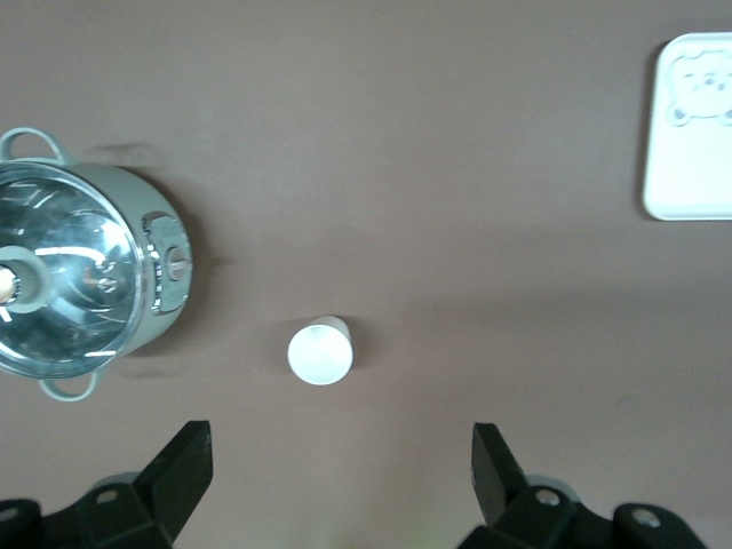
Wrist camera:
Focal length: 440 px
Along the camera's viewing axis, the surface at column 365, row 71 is 55.7cm out.
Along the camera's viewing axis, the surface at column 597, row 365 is 61.2cm out.
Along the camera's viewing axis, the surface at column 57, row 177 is 47.1cm out.
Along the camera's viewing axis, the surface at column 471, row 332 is 61.1cm out.
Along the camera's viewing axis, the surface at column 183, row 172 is 58.8cm out.
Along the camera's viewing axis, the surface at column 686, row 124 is 55.2cm out.
